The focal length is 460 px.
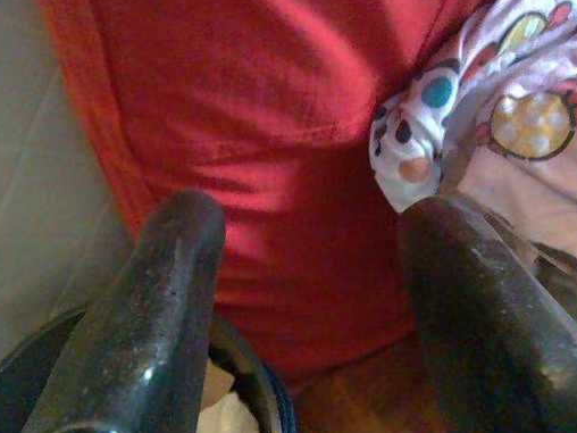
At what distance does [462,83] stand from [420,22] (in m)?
0.07

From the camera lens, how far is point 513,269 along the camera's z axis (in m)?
0.07

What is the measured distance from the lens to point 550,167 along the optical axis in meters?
0.35

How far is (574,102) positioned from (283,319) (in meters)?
0.36

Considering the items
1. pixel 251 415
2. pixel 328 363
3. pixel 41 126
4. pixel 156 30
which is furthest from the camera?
pixel 328 363

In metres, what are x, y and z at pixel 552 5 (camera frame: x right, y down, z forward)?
(0.228, -0.183, 0.390)

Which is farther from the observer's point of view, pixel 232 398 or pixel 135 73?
pixel 232 398

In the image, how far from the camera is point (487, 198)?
0.37 meters

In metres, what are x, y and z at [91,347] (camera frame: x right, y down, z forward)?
(-0.025, 0.017, 0.059)

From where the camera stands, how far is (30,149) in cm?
39.9

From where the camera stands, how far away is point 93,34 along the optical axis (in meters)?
0.22

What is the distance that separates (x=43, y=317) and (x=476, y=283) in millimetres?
596

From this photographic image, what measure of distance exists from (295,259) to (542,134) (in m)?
0.24

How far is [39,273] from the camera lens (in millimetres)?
504

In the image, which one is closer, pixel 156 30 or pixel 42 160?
pixel 156 30

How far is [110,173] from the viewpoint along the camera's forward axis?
12.69 inches

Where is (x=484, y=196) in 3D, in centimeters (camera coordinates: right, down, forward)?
(15.6, -1.6, 36.9)

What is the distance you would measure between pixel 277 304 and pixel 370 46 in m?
0.30

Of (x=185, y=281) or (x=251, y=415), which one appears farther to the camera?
(x=251, y=415)

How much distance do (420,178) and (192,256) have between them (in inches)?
13.33

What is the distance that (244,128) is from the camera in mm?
306

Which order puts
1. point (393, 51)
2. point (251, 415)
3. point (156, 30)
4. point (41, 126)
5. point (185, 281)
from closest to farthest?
point (185, 281), point (156, 30), point (393, 51), point (41, 126), point (251, 415)

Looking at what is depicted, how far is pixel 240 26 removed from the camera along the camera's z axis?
0.772 feet
